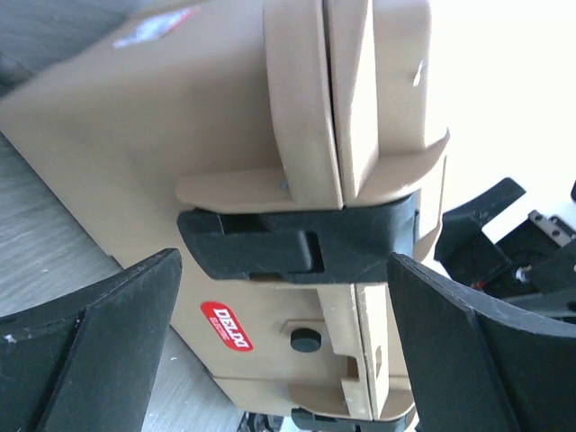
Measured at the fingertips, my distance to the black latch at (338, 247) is 0.025 meters.
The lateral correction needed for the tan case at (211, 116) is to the left.
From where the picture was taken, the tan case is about 0.143 meters away.
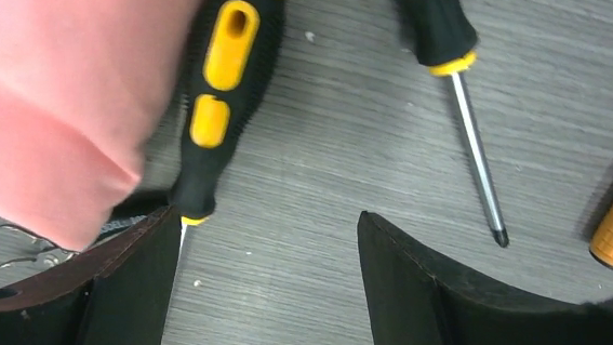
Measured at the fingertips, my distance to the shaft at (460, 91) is 0.085 meters.
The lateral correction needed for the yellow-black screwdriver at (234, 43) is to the left.
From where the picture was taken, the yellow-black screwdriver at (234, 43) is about 0.133 meters away.
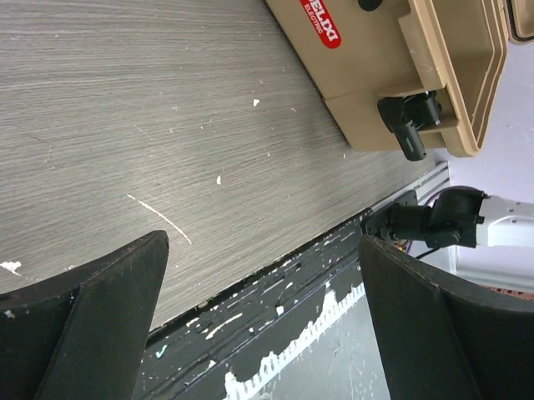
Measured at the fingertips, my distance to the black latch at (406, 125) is 0.235 meters.
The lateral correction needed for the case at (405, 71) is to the right.
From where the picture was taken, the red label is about 0.366 meters away.
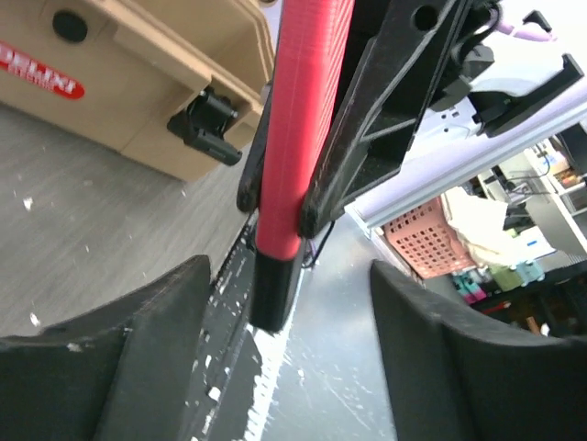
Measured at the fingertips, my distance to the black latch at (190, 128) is 0.220 meters.
